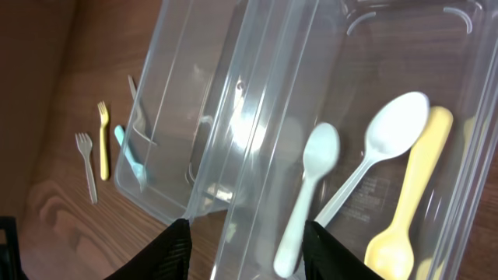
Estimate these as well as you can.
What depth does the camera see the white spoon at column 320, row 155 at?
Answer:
9.9 inches
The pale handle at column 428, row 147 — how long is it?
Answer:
4.0 inches
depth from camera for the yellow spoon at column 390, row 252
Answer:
7.8 inches
